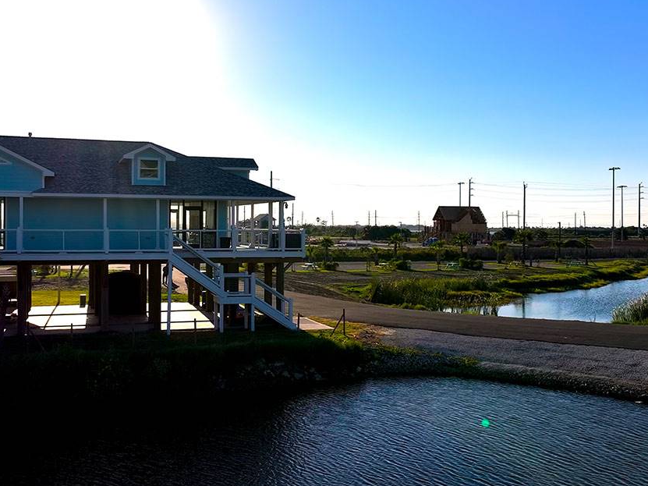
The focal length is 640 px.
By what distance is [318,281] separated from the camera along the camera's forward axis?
5490 centimetres

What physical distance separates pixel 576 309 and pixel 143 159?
32.7 m

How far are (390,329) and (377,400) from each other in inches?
351

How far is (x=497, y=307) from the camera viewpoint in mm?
46218

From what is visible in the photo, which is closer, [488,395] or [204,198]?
[488,395]

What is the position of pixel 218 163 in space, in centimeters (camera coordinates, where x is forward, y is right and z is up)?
(3370, -548, 415)

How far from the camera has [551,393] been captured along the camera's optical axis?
73.9ft

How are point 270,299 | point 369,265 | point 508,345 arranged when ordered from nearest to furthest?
1. point 508,345
2. point 270,299
3. point 369,265

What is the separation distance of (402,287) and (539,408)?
2568 cm

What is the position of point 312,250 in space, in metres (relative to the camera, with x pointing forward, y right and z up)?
(79.71, -1.43, -0.97)

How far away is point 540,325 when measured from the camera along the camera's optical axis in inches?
1256

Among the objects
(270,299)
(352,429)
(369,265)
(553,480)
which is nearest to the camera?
(553,480)

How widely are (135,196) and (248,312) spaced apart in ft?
23.9

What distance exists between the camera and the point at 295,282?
53.7 metres

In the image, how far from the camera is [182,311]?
33.9 metres

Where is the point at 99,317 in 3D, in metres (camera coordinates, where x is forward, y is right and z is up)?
(29.96, -10.28, -3.40)

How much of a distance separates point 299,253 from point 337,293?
17.7 meters

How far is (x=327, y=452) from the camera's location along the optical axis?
1797cm

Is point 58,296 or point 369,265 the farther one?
point 369,265

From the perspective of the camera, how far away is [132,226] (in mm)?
29020

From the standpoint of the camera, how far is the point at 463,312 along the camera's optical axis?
41.7 metres

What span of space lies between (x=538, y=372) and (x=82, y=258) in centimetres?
1884

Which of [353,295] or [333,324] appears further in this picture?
[353,295]
